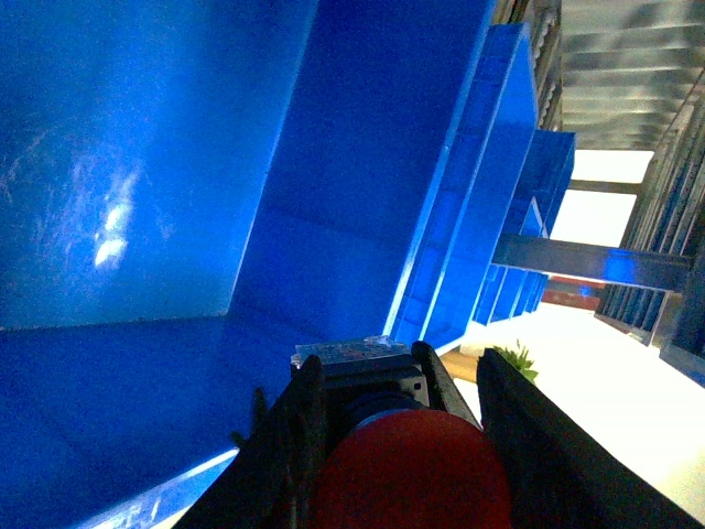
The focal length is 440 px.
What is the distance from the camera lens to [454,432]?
7.6 centimetres

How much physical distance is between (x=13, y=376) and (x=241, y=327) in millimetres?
195

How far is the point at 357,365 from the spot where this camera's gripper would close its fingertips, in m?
0.011

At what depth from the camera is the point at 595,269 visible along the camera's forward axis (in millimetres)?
849

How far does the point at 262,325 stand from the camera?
0.426 m

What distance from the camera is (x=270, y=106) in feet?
1.357

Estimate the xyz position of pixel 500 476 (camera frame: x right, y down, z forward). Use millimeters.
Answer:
(24, 34, 71)

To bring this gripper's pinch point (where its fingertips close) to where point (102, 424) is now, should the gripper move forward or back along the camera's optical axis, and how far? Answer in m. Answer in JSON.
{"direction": "forward", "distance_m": 0.107}

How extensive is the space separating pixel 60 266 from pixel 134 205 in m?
0.065

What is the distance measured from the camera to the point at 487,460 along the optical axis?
0.073m

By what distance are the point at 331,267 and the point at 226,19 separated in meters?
0.225

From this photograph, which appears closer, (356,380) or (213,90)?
(356,380)

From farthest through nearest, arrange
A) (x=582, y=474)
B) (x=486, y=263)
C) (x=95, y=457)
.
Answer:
(x=486, y=263)
(x=95, y=457)
(x=582, y=474)

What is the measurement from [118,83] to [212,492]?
302mm

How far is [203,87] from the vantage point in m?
0.343

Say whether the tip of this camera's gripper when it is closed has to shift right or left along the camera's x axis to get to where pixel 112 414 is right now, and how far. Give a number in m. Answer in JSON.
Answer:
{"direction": "left", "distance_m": 0.129}

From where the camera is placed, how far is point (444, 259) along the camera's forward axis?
54.2cm

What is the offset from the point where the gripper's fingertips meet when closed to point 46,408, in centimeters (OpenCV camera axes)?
(-15.4, 4.4, 10.5)

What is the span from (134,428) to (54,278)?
12.6 centimetres

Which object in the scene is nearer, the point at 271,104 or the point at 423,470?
the point at 423,470

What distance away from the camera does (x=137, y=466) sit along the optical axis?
0.190 metres

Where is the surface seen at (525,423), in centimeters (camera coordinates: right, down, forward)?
(2.8, 2.5, 7.1)

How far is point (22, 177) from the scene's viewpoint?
0.815 ft

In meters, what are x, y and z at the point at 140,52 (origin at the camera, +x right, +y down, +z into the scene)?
(-0.143, -0.147, 0.293)

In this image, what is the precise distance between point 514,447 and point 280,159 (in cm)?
40.8

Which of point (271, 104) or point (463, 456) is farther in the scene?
point (271, 104)

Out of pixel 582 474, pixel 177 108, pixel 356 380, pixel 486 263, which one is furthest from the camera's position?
pixel 486 263
